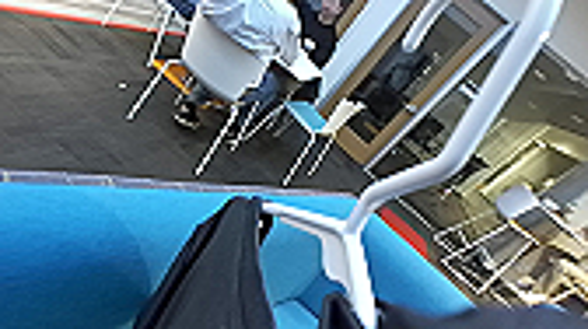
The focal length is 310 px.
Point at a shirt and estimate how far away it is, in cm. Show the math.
Position in the image: (260, 22)
Edge pixels: (222, 31), (299, 31)
Apparent size = 299 − 222 = 77 px
Physical size ≈ 35.7 cm
Distance = focal length × physical size / apparent size = 310 × 35.7 / 77 = 143.7 cm
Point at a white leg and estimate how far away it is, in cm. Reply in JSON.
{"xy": [292, 173], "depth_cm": 251.0}
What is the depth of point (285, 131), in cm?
311.0
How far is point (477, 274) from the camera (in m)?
3.140
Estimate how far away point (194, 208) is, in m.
0.491
